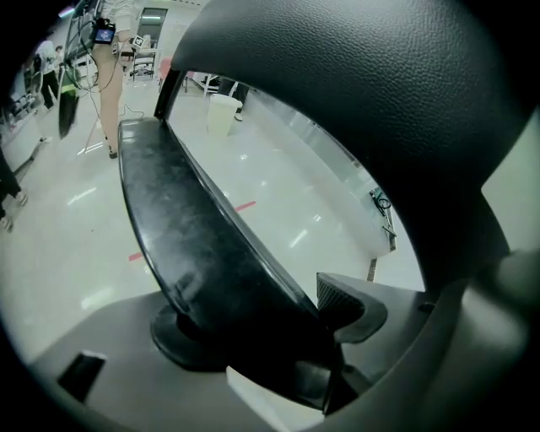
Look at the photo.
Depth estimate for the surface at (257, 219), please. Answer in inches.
~37.8 in
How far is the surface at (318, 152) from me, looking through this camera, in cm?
~160.4 cm
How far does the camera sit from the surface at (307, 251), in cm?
~104.8 cm
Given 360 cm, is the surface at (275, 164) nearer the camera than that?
Yes
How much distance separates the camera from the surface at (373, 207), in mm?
~1758 mm
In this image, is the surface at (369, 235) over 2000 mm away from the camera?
No
